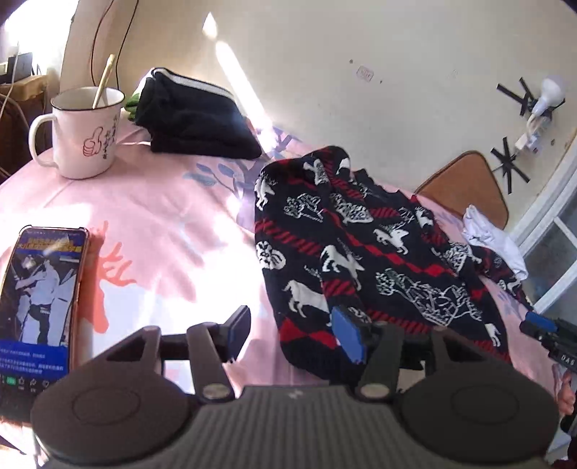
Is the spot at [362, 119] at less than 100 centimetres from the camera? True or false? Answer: true
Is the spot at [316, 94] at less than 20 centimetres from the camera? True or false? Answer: false
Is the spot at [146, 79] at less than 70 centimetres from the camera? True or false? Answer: true
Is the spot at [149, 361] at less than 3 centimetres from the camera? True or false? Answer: false
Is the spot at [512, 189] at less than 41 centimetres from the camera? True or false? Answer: false
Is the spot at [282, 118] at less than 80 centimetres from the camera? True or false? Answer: true
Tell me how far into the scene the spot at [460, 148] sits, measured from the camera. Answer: That's 57.0 centimetres.
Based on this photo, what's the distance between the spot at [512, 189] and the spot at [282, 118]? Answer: That's roughly 74.1 centimetres.
